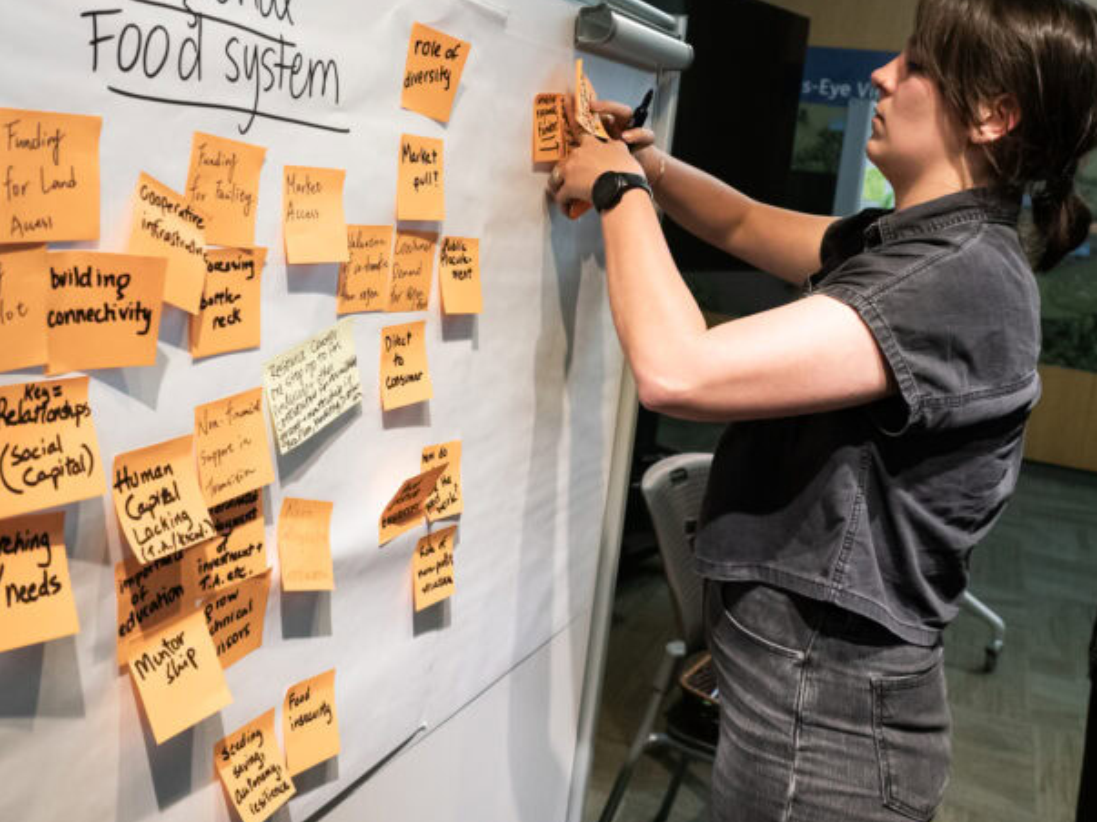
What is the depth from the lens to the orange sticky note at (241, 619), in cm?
82.1
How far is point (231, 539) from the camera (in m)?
0.795
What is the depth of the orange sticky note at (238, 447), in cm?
77.8
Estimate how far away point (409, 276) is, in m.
0.955
